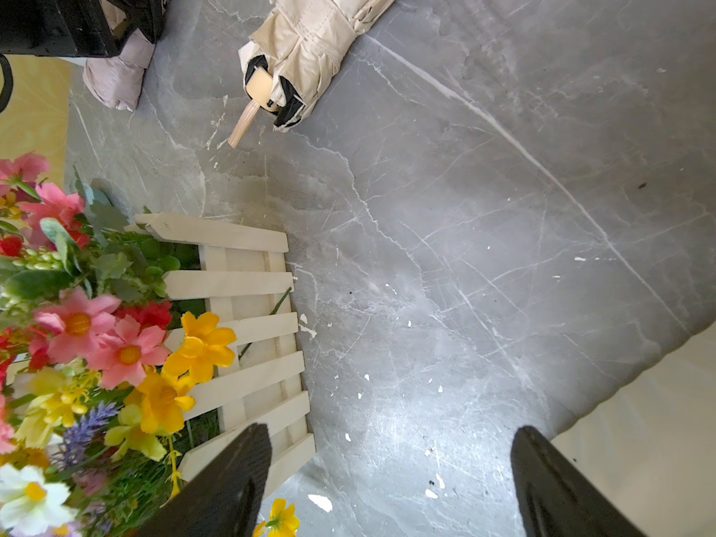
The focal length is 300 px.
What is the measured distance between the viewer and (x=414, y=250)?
0.797ft

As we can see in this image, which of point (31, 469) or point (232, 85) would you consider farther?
point (232, 85)

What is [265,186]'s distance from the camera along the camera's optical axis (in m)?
0.33

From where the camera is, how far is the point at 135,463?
17.5 cm

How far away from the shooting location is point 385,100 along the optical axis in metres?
0.26

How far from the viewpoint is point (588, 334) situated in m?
0.18

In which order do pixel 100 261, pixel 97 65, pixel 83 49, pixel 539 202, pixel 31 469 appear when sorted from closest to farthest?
1. pixel 31 469
2. pixel 100 261
3. pixel 539 202
4. pixel 83 49
5. pixel 97 65

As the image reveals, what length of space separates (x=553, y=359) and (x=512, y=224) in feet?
0.30

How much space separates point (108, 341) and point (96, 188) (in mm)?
464

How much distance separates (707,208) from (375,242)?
0.21 metres

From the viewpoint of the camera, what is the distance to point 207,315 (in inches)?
6.84

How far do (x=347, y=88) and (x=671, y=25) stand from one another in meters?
0.23

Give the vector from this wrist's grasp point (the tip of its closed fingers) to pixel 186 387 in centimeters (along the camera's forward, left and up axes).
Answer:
(8.4, 10.4, -1.1)

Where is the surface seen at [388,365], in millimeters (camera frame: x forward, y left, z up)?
(253, -28, -76)

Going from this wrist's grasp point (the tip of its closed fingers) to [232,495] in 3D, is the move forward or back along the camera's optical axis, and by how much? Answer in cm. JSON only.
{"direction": "back", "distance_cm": 1.7}

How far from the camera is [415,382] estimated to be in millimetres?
241

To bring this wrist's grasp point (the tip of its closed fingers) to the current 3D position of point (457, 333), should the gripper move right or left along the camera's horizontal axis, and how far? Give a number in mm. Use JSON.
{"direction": "right", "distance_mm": 67}

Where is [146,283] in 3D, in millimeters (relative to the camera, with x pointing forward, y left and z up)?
(178, 115, -8)

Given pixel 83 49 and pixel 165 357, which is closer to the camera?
pixel 165 357

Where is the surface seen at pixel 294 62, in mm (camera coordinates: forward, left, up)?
(242, 48, 150)

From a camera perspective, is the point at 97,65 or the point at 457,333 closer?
the point at 457,333

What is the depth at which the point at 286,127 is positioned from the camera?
30.2 centimetres

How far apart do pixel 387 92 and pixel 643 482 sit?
1.023 ft

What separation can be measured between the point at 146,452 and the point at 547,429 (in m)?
0.24

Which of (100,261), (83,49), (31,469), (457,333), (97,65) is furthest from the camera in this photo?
(97,65)

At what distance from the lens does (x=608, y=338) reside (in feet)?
0.58

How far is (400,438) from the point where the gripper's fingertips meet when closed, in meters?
0.17
